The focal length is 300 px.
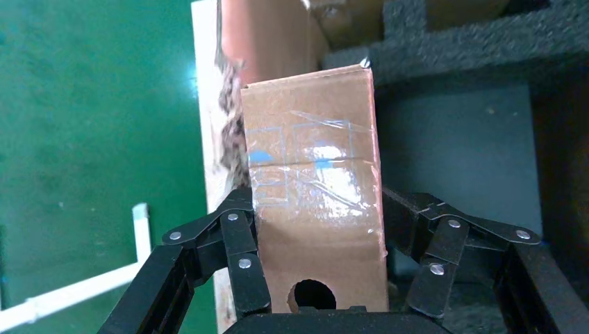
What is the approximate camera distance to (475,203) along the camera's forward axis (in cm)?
32.3
